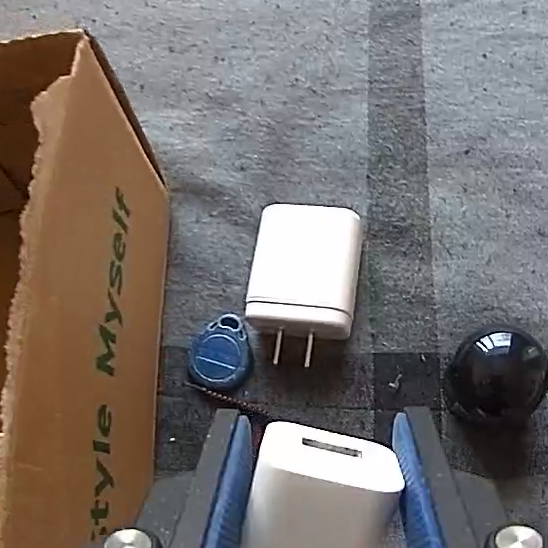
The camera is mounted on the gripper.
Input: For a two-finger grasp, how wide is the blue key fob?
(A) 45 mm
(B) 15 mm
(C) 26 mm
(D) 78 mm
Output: C
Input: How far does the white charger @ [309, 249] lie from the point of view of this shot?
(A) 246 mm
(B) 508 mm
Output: A
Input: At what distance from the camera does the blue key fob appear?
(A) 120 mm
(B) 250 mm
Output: B
